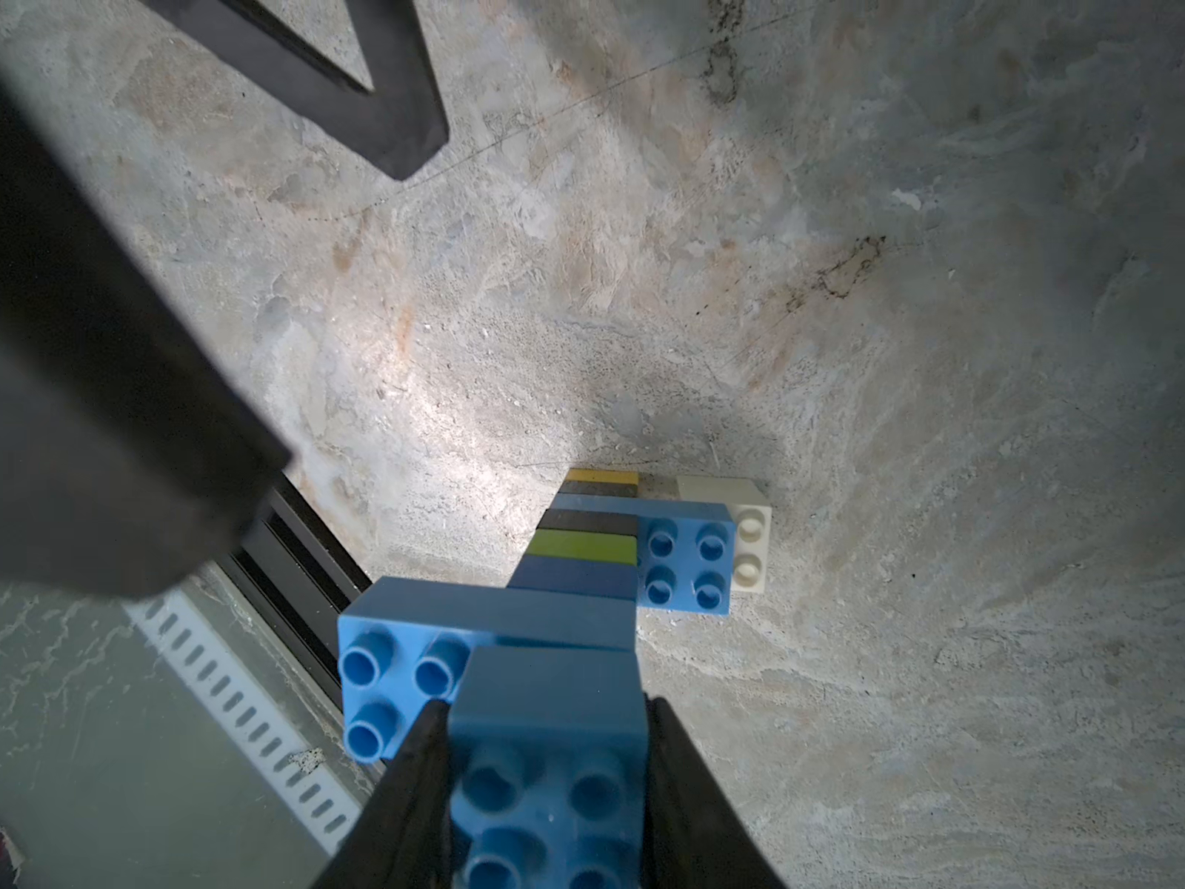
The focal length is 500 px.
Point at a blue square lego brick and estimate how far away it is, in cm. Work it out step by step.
Position in the image: (551, 711)
Endpoints: (452, 765), (645, 770)
Size in pixels = sqrt((645 - 452)**2 + (770 - 765)**2) = 193 px
Actual size ~ 3.0 cm
Depth = focal length * actual size / size in pixels = 500 * 3.0 / 193 = 7.8 cm
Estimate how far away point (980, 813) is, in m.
0.235
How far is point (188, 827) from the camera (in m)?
0.311
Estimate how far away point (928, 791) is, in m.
0.236
